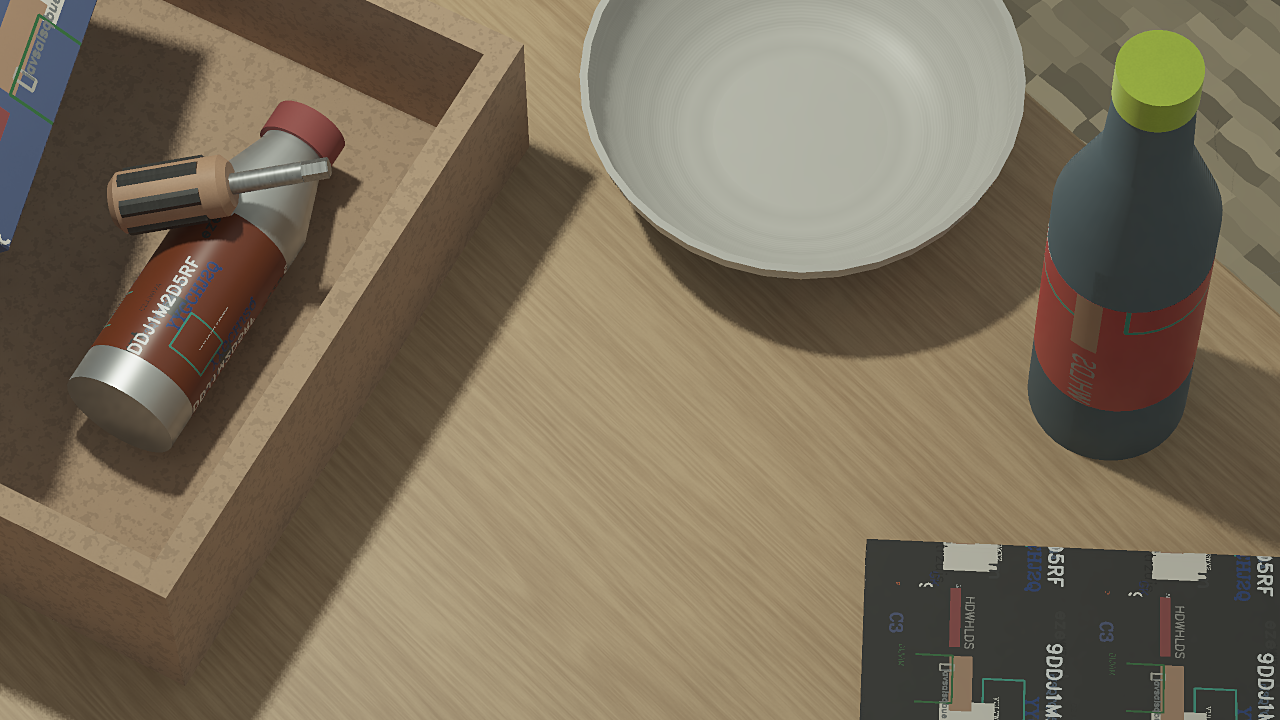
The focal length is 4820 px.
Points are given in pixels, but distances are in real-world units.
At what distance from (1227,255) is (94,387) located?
39.85 inches

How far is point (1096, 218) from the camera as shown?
65.79 inches

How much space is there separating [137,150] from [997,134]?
0.332 metres

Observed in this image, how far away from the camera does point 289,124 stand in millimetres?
1828

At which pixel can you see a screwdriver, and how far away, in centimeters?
(194, 190), 178.1 centimeters

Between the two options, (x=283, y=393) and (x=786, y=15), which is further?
(x=786, y=15)

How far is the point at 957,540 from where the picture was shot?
178.8cm

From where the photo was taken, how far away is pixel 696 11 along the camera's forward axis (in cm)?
188.1

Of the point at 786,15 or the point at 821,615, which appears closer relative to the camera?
the point at 821,615

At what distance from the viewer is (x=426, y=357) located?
5.992 feet

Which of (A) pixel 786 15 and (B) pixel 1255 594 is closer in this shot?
(B) pixel 1255 594

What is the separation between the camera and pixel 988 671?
1.746 m

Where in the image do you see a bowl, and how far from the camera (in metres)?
[802,123], 1.869 metres

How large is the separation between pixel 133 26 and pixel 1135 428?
42.8 centimetres

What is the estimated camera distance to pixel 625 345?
5.998 ft

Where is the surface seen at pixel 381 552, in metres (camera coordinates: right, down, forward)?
(-0.096, 0.071, 1.788)

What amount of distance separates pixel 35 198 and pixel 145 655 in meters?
0.204

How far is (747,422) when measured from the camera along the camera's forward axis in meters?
1.812

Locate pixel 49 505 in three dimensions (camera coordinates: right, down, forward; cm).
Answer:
(-22.0, 5.4, 179.5)
